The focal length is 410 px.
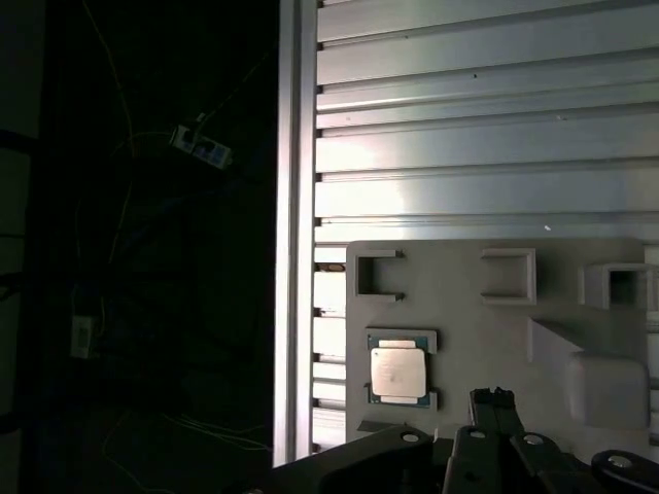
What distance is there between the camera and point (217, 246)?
4.099 feet

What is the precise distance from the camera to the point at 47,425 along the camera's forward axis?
4.699 feet

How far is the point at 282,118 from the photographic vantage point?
363 millimetres

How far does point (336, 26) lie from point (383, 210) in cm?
16.7

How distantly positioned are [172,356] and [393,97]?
1.191 metres

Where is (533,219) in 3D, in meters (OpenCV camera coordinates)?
(0.154, -0.026, 0.302)

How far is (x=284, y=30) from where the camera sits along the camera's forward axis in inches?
14.42

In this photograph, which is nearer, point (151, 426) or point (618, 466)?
point (618, 466)

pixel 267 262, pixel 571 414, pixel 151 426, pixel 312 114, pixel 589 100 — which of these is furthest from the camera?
pixel 151 426

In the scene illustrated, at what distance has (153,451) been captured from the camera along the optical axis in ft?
4.277

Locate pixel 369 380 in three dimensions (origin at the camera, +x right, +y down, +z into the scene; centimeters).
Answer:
(3.4, 10.1, 32.9)

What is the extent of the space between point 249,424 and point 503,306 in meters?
1.074

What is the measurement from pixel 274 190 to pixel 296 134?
853 mm

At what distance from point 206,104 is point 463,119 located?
1.129 metres

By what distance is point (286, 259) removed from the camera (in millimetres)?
355

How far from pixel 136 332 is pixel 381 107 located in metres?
1.261

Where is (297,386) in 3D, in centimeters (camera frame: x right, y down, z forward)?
(-2.7, 11.5, 35.7)

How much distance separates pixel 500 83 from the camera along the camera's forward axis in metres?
0.310

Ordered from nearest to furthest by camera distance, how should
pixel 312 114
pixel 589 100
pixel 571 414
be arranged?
pixel 571 414 < pixel 589 100 < pixel 312 114

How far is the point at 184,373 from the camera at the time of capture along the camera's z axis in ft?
4.182

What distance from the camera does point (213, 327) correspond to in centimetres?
124.8

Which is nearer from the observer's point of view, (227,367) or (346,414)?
(346,414)
